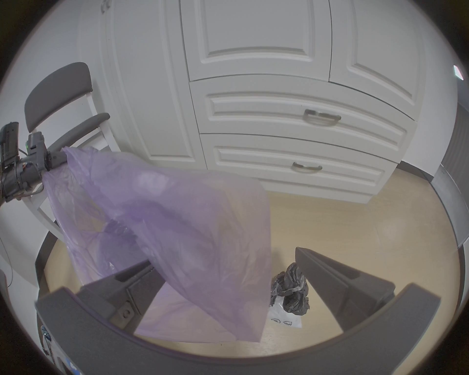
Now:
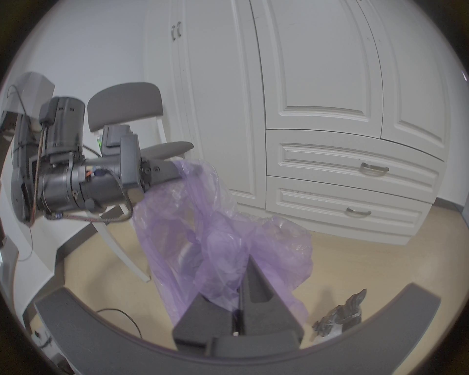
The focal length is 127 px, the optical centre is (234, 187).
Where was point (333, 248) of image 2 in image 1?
[283, 206]
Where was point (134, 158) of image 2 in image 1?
moved
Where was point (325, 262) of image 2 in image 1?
[273, 221]
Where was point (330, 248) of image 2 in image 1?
[280, 206]
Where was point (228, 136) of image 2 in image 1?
[154, 97]
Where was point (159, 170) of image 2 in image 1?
moved
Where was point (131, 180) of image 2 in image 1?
moved
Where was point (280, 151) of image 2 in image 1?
[208, 104]
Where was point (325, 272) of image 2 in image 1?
[273, 232]
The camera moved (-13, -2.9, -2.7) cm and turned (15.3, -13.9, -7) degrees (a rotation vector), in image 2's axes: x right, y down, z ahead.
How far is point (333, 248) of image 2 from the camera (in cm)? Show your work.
Match in image 1: (283, 206)
Lens distortion: too large to triangulate
Depth ≈ 42.9 cm
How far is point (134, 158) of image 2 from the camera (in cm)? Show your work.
Match in image 1: it moved, so can't triangulate
Depth ≈ 8.7 cm
